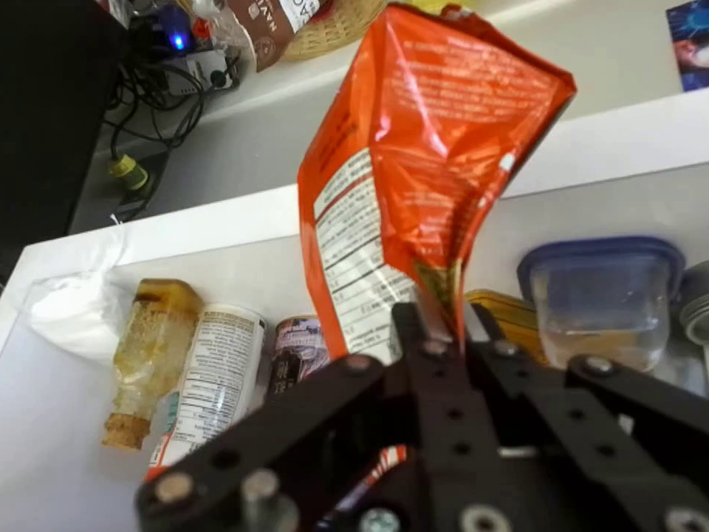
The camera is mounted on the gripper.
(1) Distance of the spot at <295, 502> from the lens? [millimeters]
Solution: About 95 mm
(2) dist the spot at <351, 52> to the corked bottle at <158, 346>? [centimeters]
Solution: About 51.1 cm
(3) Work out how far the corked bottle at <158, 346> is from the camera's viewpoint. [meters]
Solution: About 0.372 m
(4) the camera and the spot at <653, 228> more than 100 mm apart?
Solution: Yep
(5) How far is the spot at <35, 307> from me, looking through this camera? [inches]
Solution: About 16.2 in
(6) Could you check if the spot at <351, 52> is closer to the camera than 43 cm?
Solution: Nope
